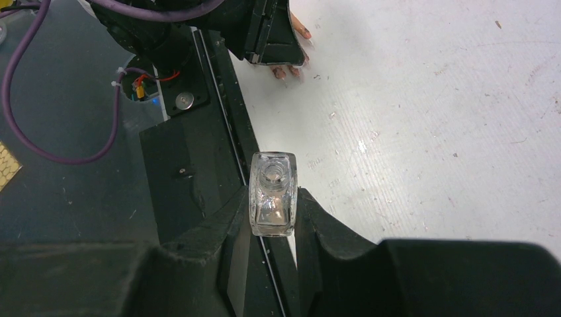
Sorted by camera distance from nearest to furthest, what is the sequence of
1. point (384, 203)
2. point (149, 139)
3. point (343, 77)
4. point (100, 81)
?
point (384, 203) → point (343, 77) → point (149, 139) → point (100, 81)

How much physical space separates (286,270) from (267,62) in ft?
0.820

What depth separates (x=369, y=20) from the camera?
15.93 inches

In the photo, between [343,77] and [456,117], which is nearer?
[456,117]

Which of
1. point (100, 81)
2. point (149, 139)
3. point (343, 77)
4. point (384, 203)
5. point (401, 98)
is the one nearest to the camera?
point (384, 203)

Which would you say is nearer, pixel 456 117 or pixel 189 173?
pixel 456 117

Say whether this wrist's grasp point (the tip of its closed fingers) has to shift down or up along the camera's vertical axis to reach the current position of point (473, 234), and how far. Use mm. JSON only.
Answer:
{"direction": "down", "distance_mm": 65}

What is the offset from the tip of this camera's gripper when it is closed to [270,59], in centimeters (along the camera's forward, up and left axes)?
(18.4, 13.3, 0.6)

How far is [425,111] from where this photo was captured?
1.169 ft

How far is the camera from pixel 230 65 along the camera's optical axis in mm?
438

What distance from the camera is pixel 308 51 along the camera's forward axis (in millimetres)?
413

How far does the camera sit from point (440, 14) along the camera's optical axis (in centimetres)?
38.4

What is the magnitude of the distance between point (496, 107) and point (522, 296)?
39.7 cm

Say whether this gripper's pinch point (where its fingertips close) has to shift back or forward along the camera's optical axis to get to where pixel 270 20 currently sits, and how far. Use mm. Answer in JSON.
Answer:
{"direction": "forward", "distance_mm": 142}

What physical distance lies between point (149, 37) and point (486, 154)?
42.2 cm

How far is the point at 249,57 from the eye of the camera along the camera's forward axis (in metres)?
0.300

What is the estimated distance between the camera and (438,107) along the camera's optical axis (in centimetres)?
35.4

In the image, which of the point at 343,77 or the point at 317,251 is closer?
the point at 317,251

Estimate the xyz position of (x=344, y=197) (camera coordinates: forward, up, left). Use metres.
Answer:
(0.352, -0.049, -0.081)

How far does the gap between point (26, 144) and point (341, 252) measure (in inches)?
22.69

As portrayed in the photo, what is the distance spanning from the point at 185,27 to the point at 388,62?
312 millimetres

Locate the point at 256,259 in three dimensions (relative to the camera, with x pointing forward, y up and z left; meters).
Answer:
(0.357, -0.127, 0.027)

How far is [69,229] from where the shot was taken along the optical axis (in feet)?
1.391

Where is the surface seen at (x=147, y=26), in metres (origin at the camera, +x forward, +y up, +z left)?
(0.330, 0.153, 0.152)

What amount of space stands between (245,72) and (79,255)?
41.9cm

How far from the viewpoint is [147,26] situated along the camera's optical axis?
1.084 ft

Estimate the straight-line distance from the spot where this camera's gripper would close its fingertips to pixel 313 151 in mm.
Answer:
232
